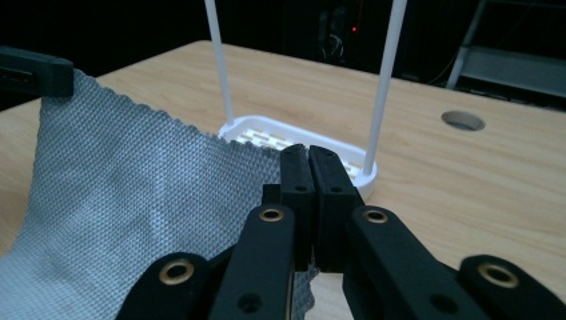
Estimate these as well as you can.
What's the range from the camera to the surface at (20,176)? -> 0.301 meters.
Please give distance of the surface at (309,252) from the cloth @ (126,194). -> 0.146 meters.
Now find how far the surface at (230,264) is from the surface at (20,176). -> 0.360 meters.
